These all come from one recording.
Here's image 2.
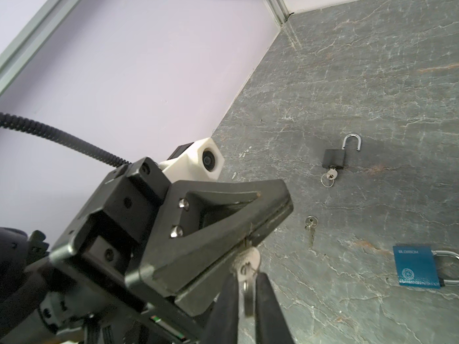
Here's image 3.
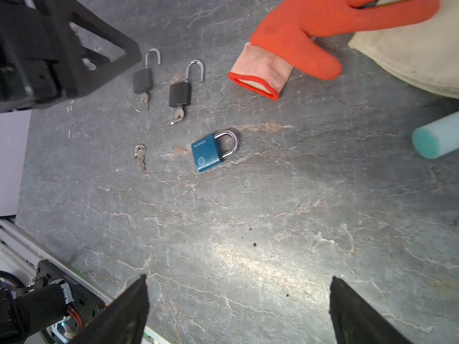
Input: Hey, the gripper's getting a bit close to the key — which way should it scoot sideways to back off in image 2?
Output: left
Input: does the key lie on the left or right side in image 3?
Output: left
